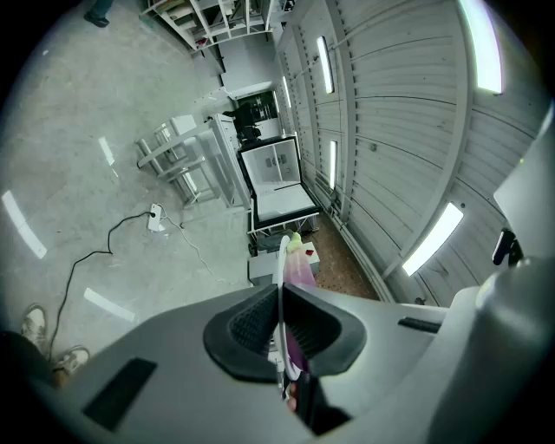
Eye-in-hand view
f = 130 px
| camera depth of point (231, 301) | 7.1 cm. |
| front-most of point (381, 203), point (275, 249) | Point (381, 203). |
| 3D distance between point (384, 134) and point (275, 249) | 252.8 cm. |
| sensor-to-point (384, 134) distance | 119.6 cm. |
| true distance point (173, 191) to point (345, 303) | 141.5 cm. |
